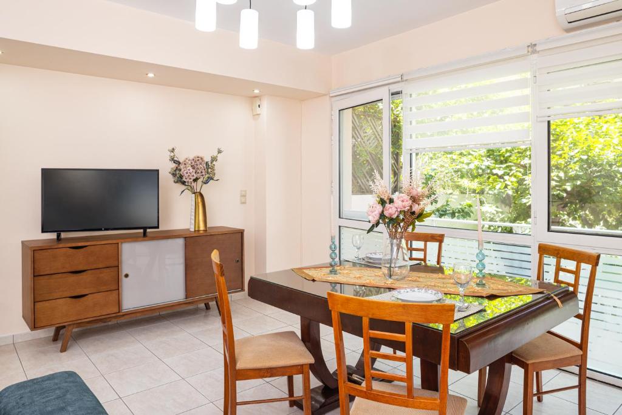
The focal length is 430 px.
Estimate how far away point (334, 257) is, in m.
2.623
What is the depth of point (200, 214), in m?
4.199
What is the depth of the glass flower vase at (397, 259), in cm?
235.2
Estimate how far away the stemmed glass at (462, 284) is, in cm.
186.5
